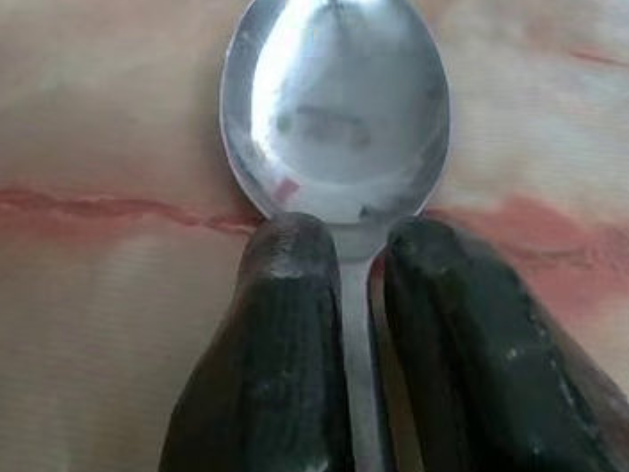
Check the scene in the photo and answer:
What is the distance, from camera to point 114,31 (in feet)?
0.47

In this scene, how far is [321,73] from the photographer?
13.0 cm

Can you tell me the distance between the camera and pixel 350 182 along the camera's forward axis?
12.5 cm

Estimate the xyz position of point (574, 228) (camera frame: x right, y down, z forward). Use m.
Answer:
(0.040, -0.001, 0.114)

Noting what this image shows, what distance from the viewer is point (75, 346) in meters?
0.10

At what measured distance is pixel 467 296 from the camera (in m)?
0.08

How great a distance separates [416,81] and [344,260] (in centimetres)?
3.9

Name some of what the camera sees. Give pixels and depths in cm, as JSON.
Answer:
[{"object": "spoon", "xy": [335, 116], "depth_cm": 12.9}]

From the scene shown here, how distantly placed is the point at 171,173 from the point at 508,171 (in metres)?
0.06

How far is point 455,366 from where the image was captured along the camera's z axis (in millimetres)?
72

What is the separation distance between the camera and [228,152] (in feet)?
0.41

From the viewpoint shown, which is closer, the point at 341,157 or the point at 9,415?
the point at 9,415

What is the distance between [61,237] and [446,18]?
0.277 ft

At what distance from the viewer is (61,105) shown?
0.13 m

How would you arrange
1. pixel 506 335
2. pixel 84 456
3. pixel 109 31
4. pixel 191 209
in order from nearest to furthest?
pixel 506 335 < pixel 84 456 < pixel 191 209 < pixel 109 31

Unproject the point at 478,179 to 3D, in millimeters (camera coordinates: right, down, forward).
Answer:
(27, -9, 120)

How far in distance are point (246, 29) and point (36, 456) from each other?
83mm

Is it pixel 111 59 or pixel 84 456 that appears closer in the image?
pixel 84 456
